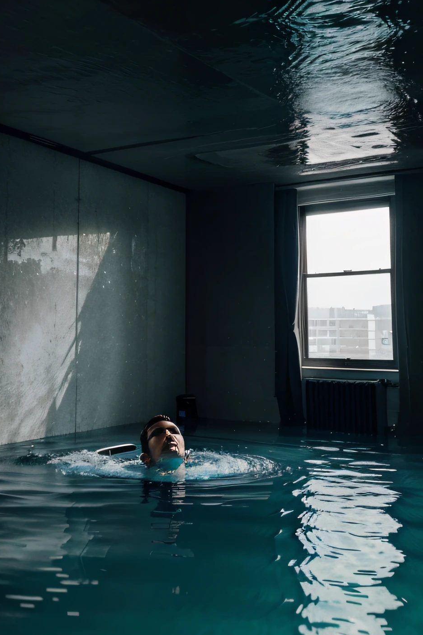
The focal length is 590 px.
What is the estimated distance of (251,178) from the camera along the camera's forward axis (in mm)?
7232

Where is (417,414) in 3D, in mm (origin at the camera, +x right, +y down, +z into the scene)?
(2243, 1059, 6513)

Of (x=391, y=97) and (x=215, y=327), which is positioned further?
(x=215, y=327)

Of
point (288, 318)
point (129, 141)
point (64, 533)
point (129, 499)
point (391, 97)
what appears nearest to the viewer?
point (64, 533)

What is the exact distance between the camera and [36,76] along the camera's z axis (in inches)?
168

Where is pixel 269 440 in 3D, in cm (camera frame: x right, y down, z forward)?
(56, 120, 580)

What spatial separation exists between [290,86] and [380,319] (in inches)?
135

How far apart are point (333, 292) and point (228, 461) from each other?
10.9ft

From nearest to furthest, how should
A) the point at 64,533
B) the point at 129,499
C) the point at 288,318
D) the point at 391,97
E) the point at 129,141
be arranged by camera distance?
1. the point at 64,533
2. the point at 129,499
3. the point at 391,97
4. the point at 129,141
5. the point at 288,318

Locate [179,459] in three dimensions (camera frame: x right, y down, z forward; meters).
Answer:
(-0.21, 0.96, 4.02)

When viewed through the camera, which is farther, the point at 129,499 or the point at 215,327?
the point at 215,327

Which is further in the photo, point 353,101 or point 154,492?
point 353,101

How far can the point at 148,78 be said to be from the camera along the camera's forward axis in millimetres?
4311

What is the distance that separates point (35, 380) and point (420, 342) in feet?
13.5

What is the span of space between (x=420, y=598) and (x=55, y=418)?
14.6ft

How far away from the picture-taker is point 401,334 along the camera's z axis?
21.8 ft

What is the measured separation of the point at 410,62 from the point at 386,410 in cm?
382

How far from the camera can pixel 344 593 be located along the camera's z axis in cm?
224

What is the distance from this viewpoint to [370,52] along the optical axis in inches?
155

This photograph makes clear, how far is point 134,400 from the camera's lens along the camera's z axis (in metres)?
7.09

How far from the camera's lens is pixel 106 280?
6.72 metres

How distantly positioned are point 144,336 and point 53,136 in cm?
263

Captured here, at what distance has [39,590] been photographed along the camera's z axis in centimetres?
224
